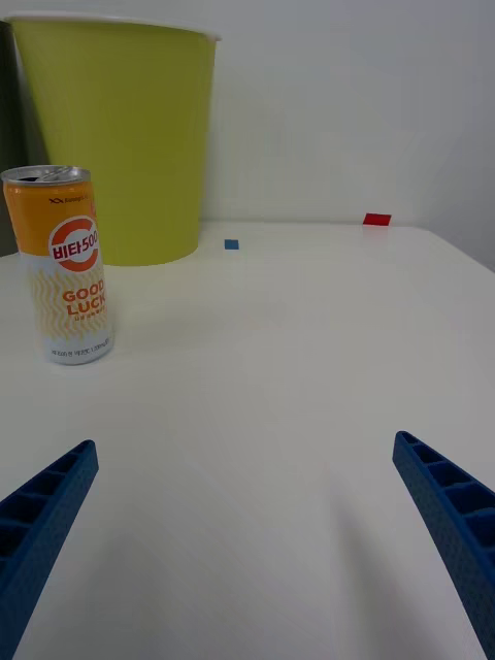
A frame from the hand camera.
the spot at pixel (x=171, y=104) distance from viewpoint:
385 millimetres.
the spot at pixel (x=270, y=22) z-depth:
500 millimetres.
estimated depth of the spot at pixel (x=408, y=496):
216 millimetres.
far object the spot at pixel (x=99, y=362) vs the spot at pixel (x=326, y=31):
The spot at pixel (x=326, y=31).
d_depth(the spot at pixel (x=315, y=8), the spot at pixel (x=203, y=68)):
103 millimetres.
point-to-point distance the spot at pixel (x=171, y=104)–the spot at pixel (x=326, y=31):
270 millimetres.
